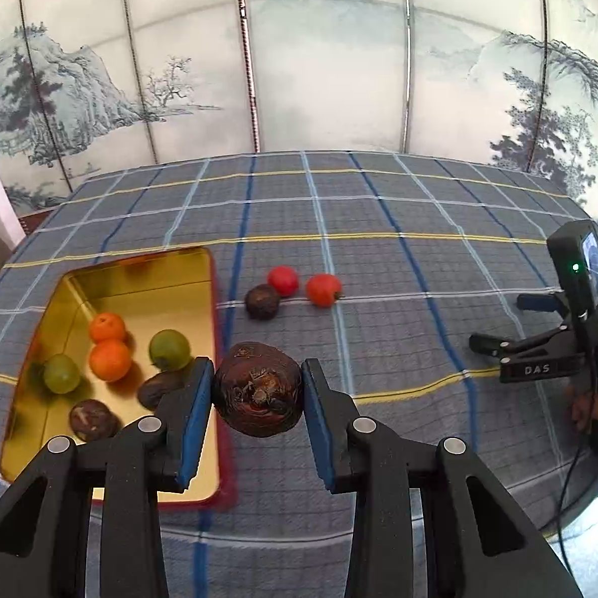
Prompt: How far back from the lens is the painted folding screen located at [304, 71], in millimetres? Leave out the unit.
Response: 752

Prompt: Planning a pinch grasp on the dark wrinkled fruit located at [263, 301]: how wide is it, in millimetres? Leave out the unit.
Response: 33

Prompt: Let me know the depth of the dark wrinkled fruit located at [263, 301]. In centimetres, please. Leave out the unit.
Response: 28.2

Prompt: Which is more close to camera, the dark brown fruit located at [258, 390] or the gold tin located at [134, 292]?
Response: dark brown fruit

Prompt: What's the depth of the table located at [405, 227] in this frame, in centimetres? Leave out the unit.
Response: 38.6

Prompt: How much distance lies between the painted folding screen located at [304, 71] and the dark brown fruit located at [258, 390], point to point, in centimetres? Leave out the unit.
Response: 94.7

